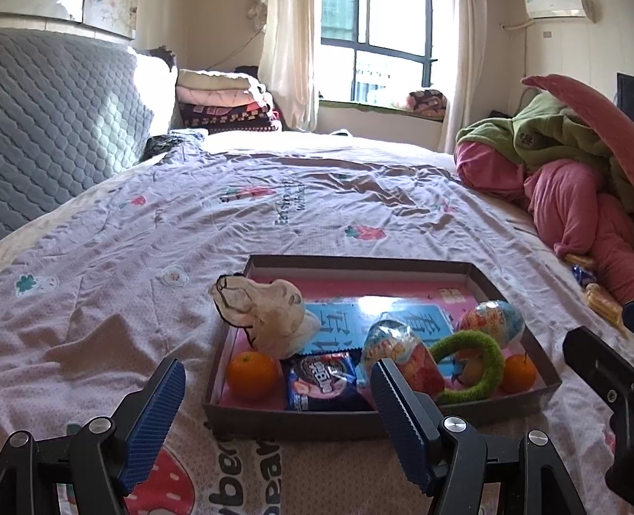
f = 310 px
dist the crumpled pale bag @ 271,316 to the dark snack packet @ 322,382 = 6.1 centimeters
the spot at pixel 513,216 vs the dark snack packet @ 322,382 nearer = the dark snack packet @ 322,382
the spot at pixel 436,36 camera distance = 273.9 centimeters
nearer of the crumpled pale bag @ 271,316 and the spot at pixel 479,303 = the crumpled pale bag @ 271,316
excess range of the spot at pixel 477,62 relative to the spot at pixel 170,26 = 59.6 centimeters
